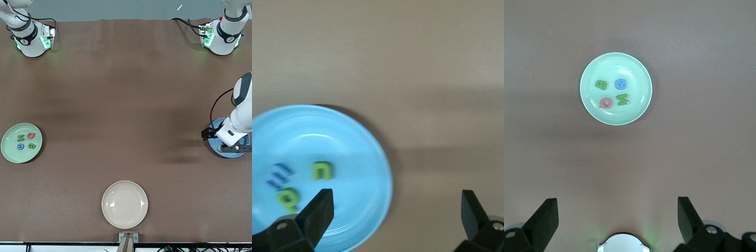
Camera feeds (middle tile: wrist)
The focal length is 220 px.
The blurred blue letter seen at [277, 175] lies ahead of the gripper tips, along the gripper axis, by 0.108 m.
Measured sideways from the fingers, the position of the blue plate seen at [358, 167] is 0.058 m to the left.
The approach depth from the fingertips to the blue plate seen at [358, 167] is about 0.118 m.
